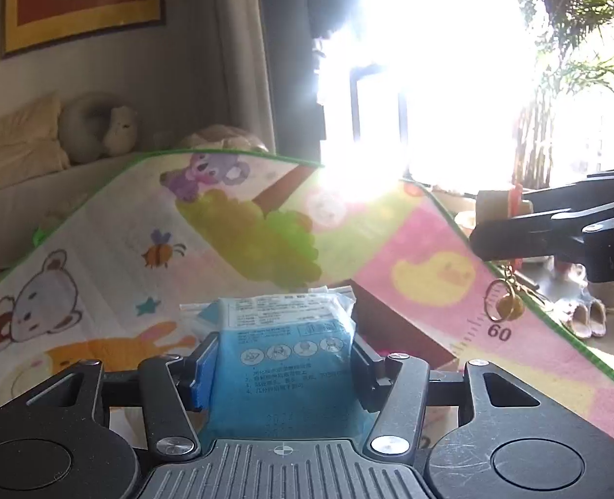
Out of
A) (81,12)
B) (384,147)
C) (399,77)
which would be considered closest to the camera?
(81,12)

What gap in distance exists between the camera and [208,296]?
0.563 meters

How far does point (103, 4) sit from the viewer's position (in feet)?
3.343

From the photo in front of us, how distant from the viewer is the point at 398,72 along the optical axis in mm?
2631

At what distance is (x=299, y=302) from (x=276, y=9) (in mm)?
1250

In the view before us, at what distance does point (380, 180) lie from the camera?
2.165ft

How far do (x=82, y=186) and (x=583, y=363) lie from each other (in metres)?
1.324

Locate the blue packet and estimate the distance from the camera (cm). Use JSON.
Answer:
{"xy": [283, 359], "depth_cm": 11.5}

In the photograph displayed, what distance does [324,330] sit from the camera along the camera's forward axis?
128mm

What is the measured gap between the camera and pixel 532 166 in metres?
1.635

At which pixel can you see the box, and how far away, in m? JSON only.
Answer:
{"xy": [398, 324], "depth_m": 0.362}

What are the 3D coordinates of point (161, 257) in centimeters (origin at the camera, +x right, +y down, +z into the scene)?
(-24.9, 1.3, 59.6)

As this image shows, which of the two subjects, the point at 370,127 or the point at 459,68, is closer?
the point at 459,68

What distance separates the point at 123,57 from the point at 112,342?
1197 millimetres

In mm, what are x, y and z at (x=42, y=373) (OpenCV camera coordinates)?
(-348, 166, 371)

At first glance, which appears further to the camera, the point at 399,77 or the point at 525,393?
the point at 399,77

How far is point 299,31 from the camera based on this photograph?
44.68 inches

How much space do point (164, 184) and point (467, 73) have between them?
2034mm

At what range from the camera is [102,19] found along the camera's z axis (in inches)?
40.98
